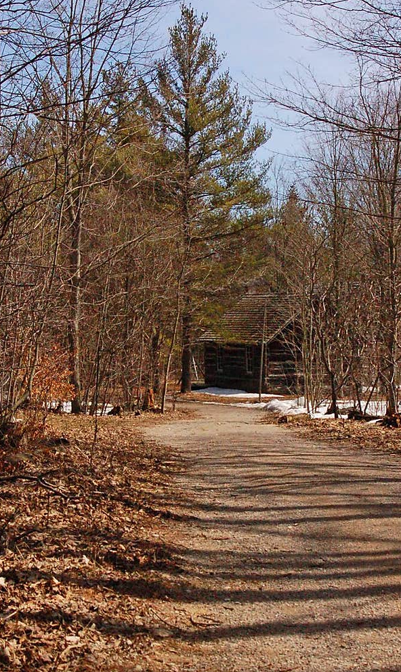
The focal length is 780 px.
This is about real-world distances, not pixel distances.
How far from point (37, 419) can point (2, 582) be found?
287 inches

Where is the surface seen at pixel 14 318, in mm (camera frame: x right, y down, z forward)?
(-2018, -187, 8505)

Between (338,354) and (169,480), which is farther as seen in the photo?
(338,354)

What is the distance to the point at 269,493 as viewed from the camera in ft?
30.6

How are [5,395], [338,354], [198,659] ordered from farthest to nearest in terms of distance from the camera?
[338,354], [5,395], [198,659]

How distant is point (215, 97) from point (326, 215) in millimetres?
12311

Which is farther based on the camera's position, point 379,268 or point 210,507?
point 379,268

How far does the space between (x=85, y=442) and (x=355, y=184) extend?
12.1 meters

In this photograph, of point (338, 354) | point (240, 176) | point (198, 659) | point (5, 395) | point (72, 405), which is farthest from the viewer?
point (240, 176)

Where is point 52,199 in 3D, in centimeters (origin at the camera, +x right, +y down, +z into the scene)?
(-216, -198, 1155)

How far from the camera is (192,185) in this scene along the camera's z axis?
3284 cm

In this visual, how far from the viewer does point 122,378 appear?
23.4 m

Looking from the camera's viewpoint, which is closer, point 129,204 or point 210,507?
point 210,507

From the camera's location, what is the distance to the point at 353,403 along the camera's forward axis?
26876 millimetres

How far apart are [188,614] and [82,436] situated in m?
8.18

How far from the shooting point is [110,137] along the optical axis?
33.4 feet

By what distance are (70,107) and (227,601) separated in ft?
22.3

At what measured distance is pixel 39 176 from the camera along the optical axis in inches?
405

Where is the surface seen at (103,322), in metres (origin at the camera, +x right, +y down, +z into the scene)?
(-1.97, -0.27, 15.89)

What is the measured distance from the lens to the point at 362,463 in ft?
38.9

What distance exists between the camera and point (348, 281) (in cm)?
2530

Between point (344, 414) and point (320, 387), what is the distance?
4.41 m

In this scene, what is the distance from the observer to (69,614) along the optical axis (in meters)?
4.79
